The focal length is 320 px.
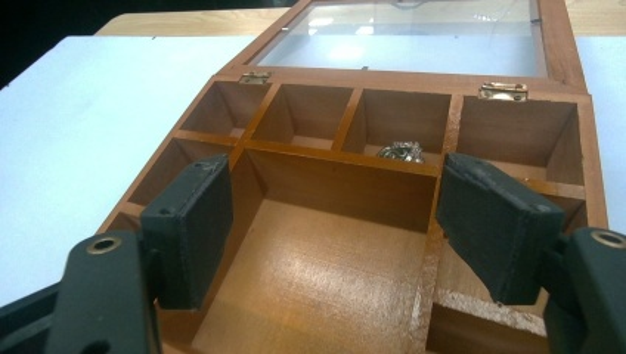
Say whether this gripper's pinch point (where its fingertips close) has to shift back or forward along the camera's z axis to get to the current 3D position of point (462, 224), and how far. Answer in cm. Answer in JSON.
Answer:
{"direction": "back", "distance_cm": 2.2}

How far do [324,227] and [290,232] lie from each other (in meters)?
0.02

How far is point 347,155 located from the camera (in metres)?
0.19

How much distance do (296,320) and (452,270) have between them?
3.76 inches

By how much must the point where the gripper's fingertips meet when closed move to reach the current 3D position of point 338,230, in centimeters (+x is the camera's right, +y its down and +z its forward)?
(0.9, 3.0, 10.2)

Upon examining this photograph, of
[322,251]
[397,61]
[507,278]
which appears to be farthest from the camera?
[397,61]

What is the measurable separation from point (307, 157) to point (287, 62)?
0.16 meters

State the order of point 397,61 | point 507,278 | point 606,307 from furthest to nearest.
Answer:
1. point 397,61
2. point 507,278
3. point 606,307

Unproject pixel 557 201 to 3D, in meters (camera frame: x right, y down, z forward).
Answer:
(0.115, 0.012, 0.149)

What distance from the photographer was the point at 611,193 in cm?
19.3

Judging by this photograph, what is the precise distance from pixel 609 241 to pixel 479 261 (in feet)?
0.09

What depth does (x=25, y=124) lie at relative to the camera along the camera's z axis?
0.40 metres

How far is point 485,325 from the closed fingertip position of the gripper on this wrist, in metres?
0.09

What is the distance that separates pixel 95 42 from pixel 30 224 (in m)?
0.34

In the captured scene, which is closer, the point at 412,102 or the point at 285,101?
the point at 412,102

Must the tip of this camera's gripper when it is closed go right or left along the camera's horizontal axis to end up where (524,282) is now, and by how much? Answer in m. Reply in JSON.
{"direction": "right", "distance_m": 0.040}

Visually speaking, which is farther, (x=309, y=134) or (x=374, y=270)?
(x=309, y=134)

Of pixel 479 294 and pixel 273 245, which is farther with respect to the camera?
pixel 273 245

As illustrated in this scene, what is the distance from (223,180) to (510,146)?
0.641 feet

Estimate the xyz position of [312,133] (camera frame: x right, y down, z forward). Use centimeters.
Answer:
(0.0, -3.6, 26.7)

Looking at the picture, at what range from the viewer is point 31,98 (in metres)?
0.43

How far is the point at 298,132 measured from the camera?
0.27m

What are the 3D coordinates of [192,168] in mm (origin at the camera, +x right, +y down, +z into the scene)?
(-34, -2, 91)

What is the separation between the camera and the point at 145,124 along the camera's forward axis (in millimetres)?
337

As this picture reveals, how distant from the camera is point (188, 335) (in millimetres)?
190

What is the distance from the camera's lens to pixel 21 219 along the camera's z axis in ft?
0.97

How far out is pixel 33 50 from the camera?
41.74 inches
